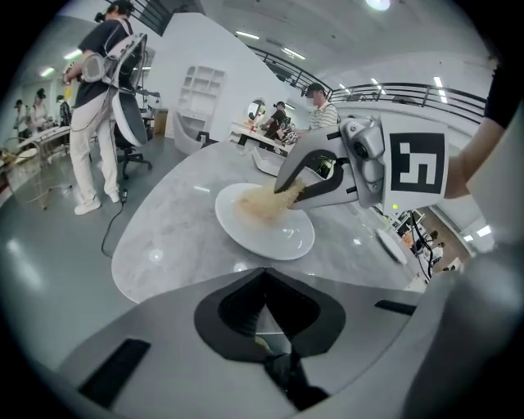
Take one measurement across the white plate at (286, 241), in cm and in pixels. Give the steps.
Actual size ≈ 14.5 cm
Edges: (218, 196), (309, 250)
Size in the image = √((309 − 218)² + (250 − 196)²) = 106 px
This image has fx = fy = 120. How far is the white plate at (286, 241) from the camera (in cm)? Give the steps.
Distance from the camera = focal length × actual size ÷ size in the image = 120 × 14.5 ÷ 106 = 16.4 cm
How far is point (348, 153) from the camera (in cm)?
11.2
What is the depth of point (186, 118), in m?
2.324
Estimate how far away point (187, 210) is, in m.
0.143
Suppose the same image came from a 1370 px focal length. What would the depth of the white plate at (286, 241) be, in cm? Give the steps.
Distance from the camera = focal length × actual size ÷ size in the image = 1370 × 14.5 ÷ 106 = 187.4 cm
